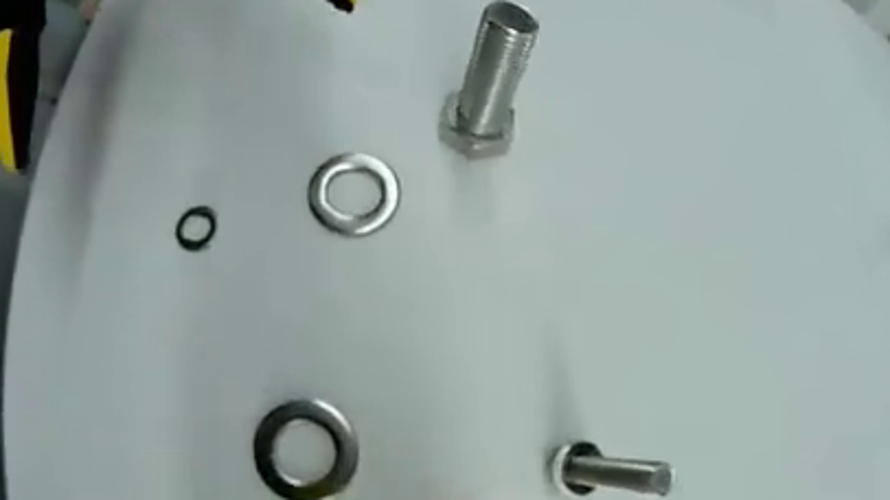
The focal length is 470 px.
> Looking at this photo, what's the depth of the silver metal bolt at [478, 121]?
About 16.4 centimetres.
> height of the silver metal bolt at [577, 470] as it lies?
Its top is 6.0 centimetres up.
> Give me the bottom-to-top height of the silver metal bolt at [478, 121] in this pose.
I'd say 6.6 centimetres.
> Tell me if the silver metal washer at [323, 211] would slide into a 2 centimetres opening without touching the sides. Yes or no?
No.
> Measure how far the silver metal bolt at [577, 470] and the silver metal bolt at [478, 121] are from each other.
I'd say 13.2 centimetres.
